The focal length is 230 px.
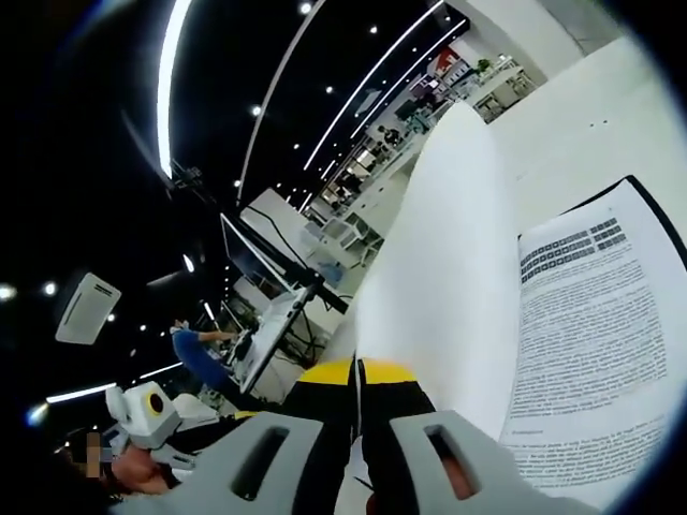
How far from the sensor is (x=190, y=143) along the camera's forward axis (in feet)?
6.952

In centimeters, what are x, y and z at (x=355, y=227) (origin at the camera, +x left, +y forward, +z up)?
(-4.7, 312.5, 48.5)

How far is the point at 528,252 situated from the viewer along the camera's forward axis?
19.6 cm

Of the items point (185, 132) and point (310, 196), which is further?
point (310, 196)

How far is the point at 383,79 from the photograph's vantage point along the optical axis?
448.2cm

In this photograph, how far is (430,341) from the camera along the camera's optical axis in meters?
0.254

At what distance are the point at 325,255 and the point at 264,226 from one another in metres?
1.474

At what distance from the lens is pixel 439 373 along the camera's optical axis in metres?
0.203

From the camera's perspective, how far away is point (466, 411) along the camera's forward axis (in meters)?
0.143

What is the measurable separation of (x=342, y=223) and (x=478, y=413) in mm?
3131

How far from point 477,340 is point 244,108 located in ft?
11.327

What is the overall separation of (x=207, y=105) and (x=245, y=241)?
2817mm

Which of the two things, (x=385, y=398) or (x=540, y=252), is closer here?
(x=385, y=398)

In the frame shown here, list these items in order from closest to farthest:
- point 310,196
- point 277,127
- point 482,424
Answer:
point 482,424
point 277,127
point 310,196

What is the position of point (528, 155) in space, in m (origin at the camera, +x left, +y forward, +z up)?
(-0.351, 0.311, 0.215)

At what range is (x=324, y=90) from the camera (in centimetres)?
331.9

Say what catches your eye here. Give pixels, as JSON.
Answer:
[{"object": "page", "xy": [440, 269]}]

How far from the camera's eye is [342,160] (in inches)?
206.09
